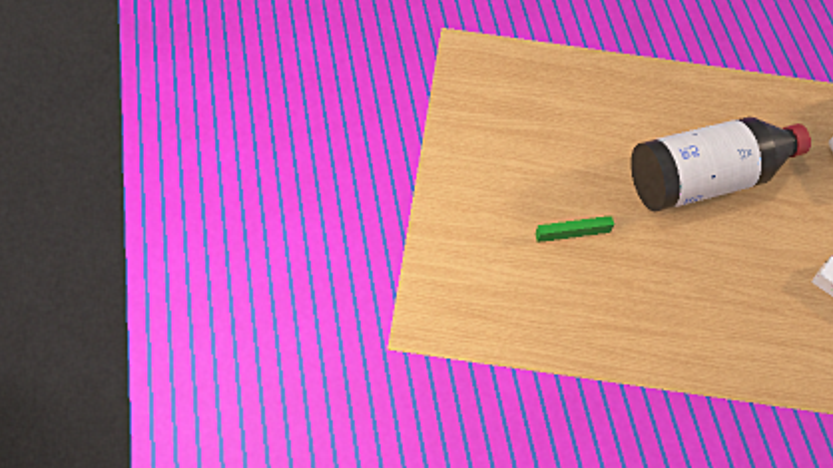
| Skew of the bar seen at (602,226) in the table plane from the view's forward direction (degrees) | 77 deg |
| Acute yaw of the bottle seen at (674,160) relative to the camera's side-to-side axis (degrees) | 17 deg |
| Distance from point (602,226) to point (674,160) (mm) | 86mm |
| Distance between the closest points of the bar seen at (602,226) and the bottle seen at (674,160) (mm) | 40mm |
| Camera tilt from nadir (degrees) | 27 deg |
